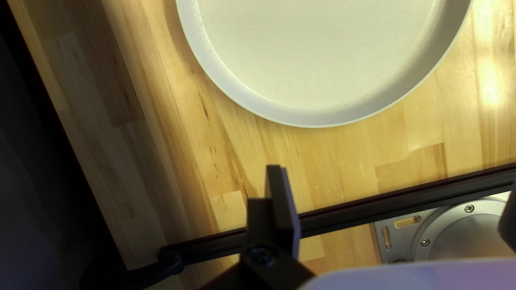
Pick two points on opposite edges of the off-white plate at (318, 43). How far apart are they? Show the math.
True size ≈ 22.3 cm
Opposite edges: (192, 49), (447, 49)
Size in the image = 447 − 192 = 255 px
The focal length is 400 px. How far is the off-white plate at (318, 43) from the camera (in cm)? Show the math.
Depth = focal length × true size ÷ size in the image = 400 × 22.3 ÷ 255 = 35.0 cm
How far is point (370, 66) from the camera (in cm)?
36.6
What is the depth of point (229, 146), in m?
0.40
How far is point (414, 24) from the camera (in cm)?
35.3
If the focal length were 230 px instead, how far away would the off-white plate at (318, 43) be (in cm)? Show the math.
Depth = focal length × true size ÷ size in the image = 230 × 22.3 ÷ 255 = 20.1 cm
